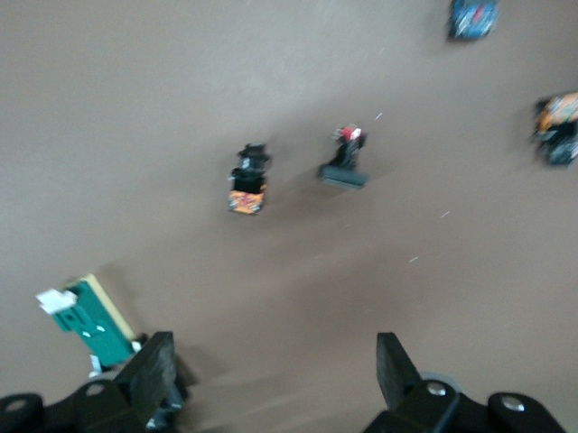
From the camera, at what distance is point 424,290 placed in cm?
45.5

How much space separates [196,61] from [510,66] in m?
0.333

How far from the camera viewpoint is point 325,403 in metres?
0.519

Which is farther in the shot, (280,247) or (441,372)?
(441,372)

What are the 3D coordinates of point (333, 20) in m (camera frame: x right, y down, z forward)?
(0.043, -0.203, 0.355)

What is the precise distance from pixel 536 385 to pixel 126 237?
0.607 meters

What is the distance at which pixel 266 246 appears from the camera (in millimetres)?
436

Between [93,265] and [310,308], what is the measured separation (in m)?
0.286

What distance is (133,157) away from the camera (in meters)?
0.402

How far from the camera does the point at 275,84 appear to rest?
1.231 feet

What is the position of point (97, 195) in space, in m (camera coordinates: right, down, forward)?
(-0.232, -0.027, 0.416)

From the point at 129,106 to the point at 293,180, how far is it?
0.199m

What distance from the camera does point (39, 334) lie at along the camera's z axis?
0.482m

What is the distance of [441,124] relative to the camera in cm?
38.7

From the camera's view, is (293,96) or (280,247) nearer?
(293,96)

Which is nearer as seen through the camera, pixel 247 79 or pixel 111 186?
pixel 247 79

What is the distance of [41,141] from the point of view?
0.396m
